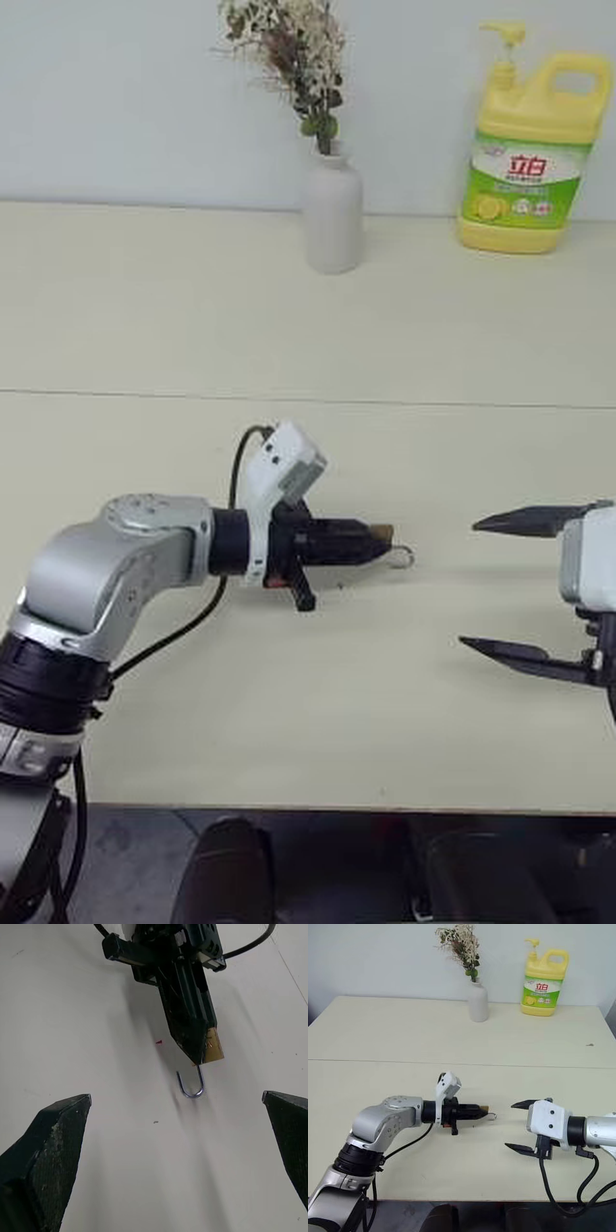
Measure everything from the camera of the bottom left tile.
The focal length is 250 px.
Q: Range to the spot at (x=135, y=1127), in cm?
A: 19.3 cm.
Q: Range to the spot at (x=134, y=1208), in cm?
A: 16.9 cm.
Q: Range to the spot at (x=265, y=1052), in cm?
A: 26.8 cm.
